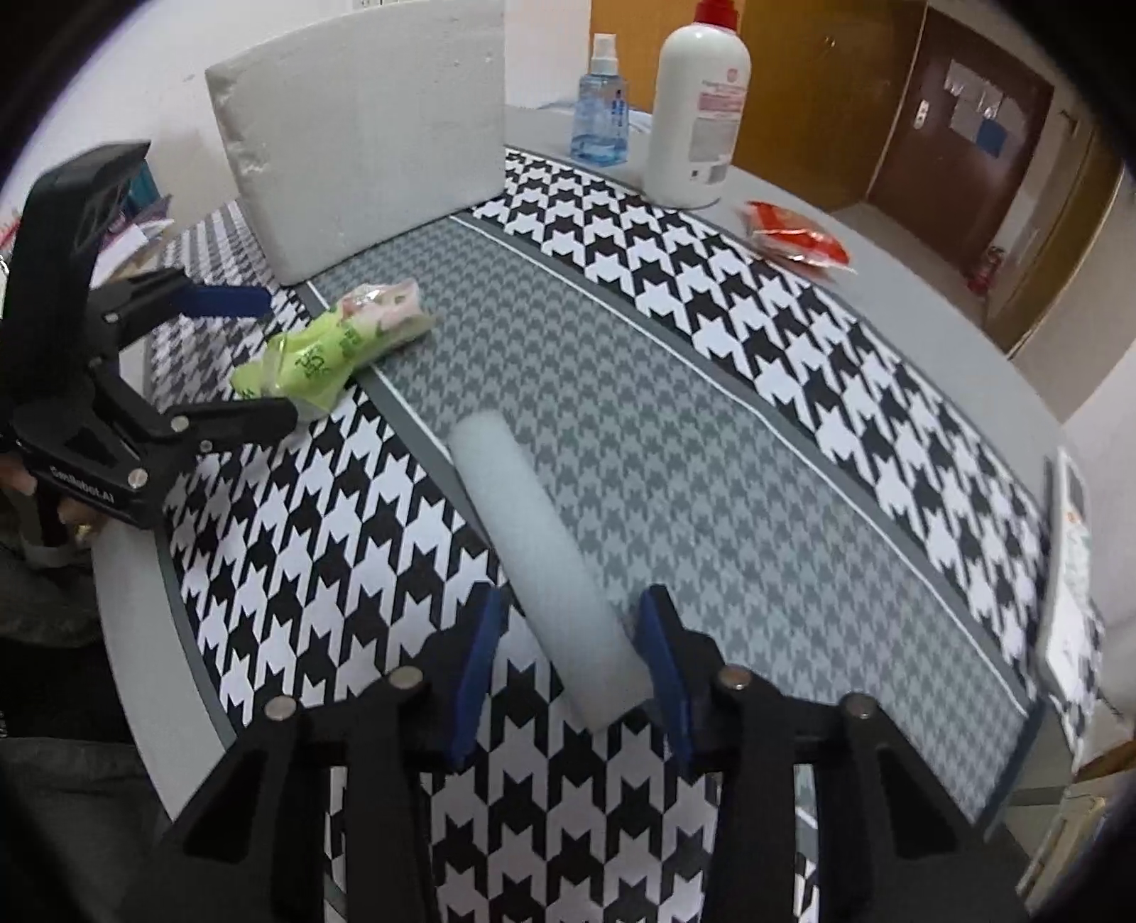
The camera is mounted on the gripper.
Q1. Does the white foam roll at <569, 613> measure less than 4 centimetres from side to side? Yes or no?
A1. Yes.

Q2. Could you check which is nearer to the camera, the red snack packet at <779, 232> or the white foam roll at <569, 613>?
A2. The white foam roll.

